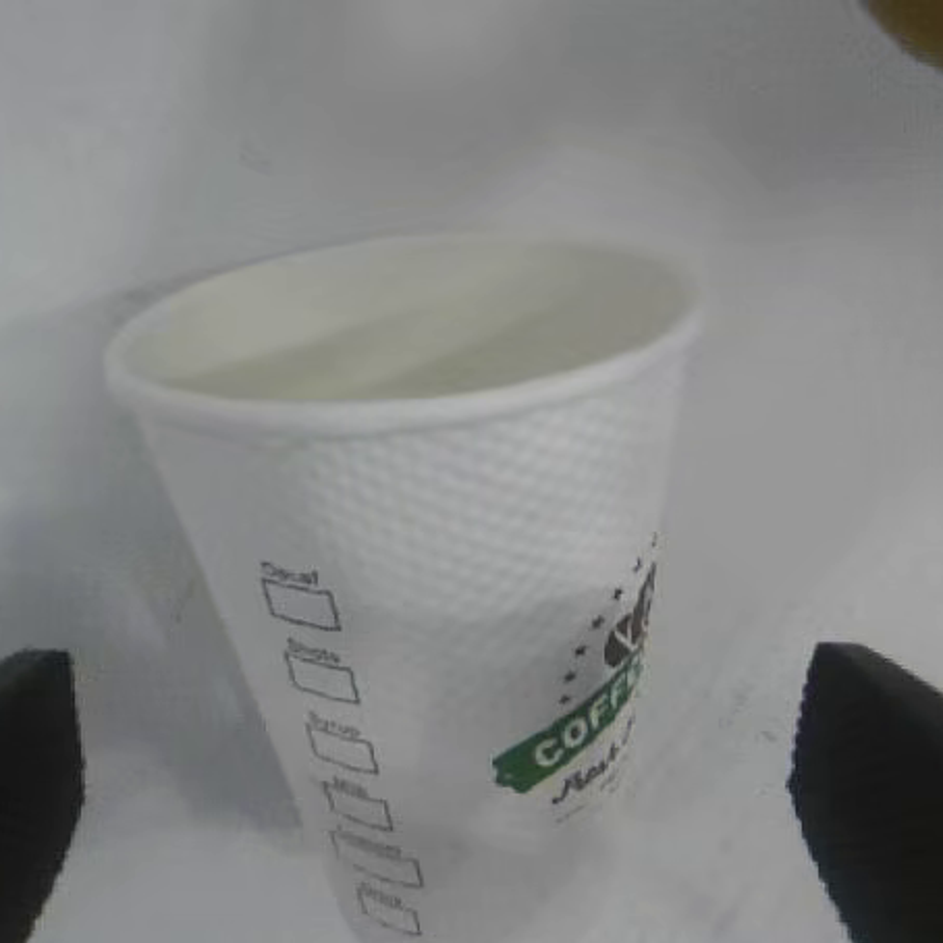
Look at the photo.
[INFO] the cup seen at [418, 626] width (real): 7 centimetres
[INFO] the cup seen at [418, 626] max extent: 11 centimetres
